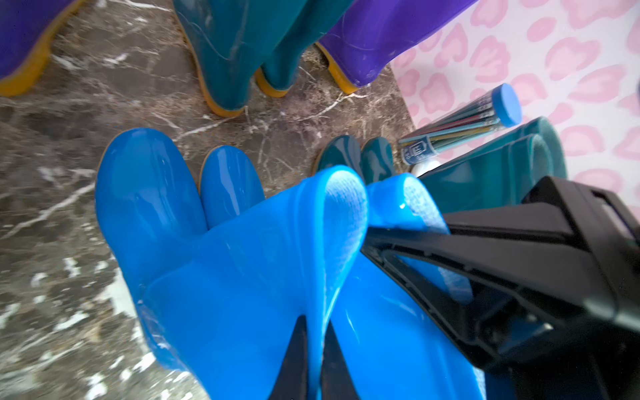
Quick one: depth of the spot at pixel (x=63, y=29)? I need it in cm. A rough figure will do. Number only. 27
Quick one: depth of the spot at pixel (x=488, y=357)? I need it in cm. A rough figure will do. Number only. 10
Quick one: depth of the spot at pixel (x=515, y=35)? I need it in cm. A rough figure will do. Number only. 43
